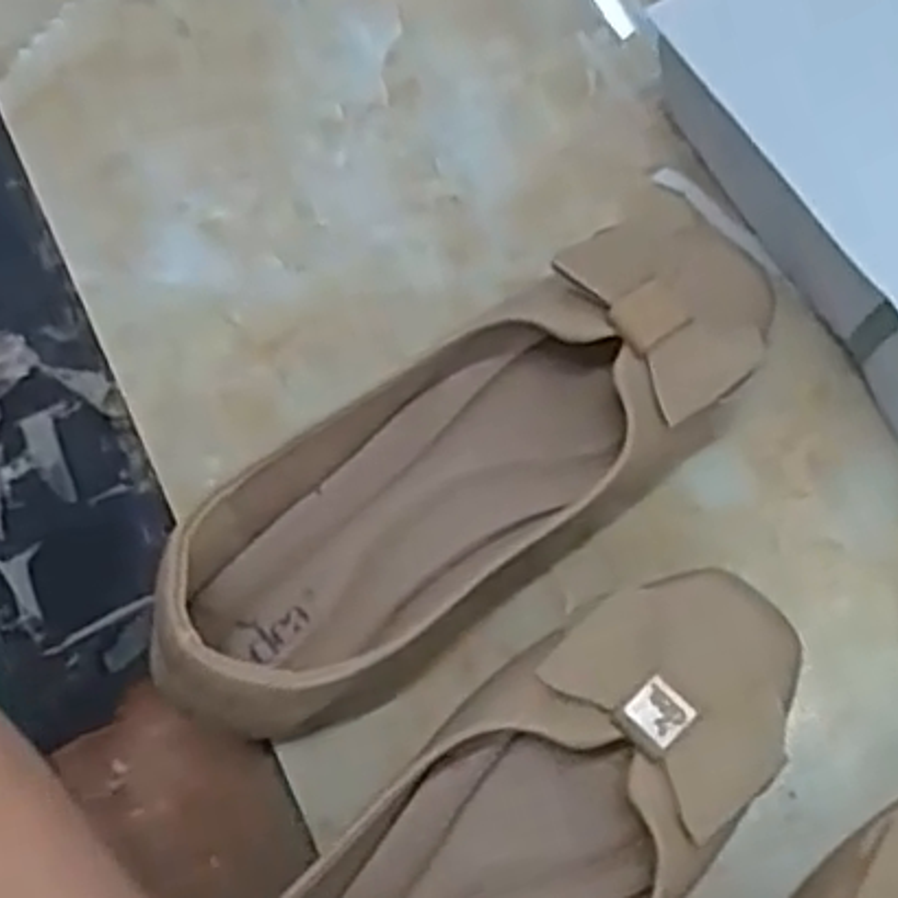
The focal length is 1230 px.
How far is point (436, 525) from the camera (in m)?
0.393
